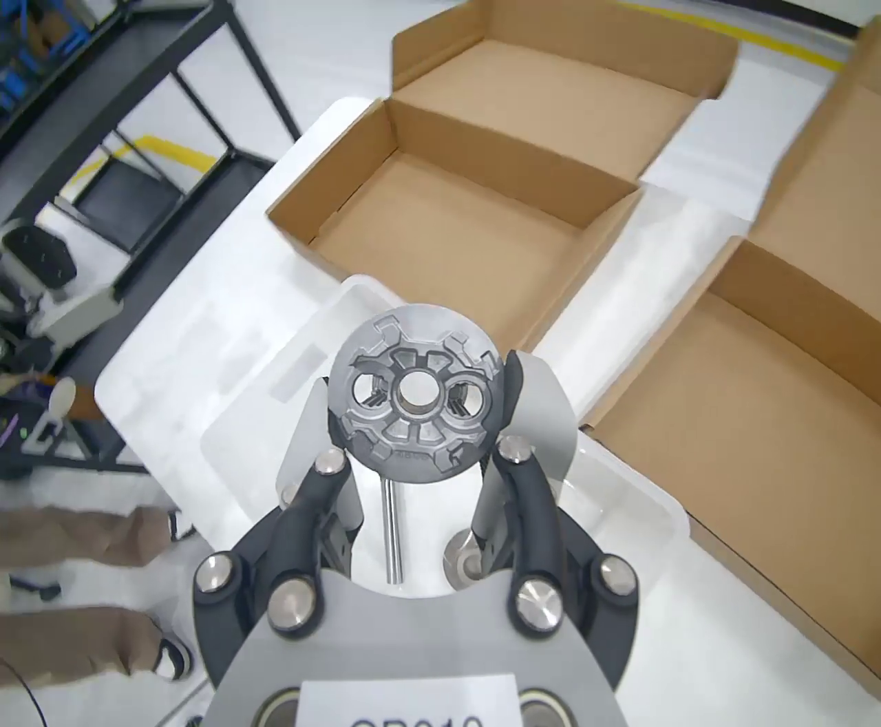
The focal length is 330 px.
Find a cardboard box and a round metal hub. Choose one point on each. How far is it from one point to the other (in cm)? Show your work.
Cardboard box: pixel (482, 190), depth ≈ 41.0 cm
Round metal hub: pixel (414, 385), depth ≈ 11.1 cm
Offset across the image ≈ 22.9 cm
Depth offset = 41.0 - 11.1 = 29.9 cm
Total distance = √(offset across the image² + depth offset²) = √(22.9² + 29.9²) = 37.7 cm
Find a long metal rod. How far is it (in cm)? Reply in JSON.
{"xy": [387, 529], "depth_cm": 29.7}
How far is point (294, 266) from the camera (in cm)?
42.0
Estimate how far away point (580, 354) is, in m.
0.32
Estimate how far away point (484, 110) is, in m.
0.37
